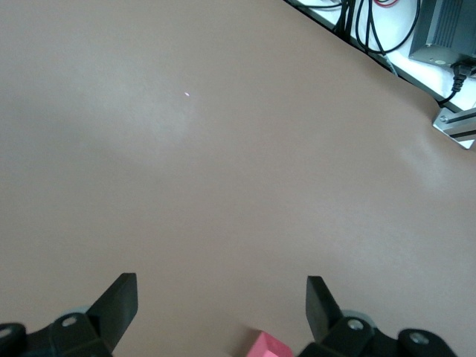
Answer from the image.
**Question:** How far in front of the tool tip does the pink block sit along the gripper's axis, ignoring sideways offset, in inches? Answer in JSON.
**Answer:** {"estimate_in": 11.8}

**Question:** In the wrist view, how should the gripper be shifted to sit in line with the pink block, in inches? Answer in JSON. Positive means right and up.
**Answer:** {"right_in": 2.1, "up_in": -9.6}

